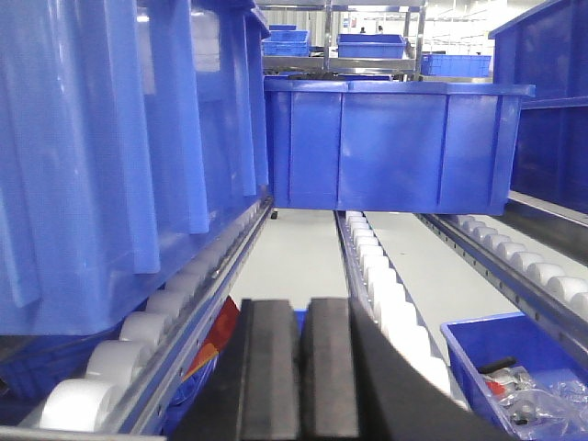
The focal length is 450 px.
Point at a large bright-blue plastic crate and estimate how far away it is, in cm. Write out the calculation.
Pixel: (382, 146)
Edges: (394, 209), (398, 82)
Size in pixels = √((398 - 394)² + (209 - 82)²) = 127 px
Physical size ≈ 17.0 cm
Distance = focal length × physical size / size in pixels = 450 × 17.0 / 127 = 60.2 cm
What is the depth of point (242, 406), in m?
0.074
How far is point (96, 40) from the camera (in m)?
0.190
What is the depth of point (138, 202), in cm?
21.6
